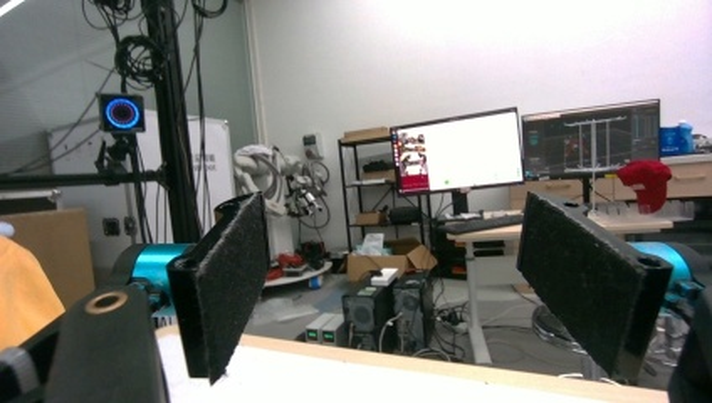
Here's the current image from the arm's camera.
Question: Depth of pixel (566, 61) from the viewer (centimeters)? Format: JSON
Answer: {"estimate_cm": 281.8}

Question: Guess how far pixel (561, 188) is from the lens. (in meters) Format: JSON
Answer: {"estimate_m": 2.367}

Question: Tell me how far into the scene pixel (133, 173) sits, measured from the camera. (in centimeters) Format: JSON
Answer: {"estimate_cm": 131.6}

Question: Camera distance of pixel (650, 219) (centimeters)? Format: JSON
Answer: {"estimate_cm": 134.7}

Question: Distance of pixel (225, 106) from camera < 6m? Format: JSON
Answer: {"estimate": true}

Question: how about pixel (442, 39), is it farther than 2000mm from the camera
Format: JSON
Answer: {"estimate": true}

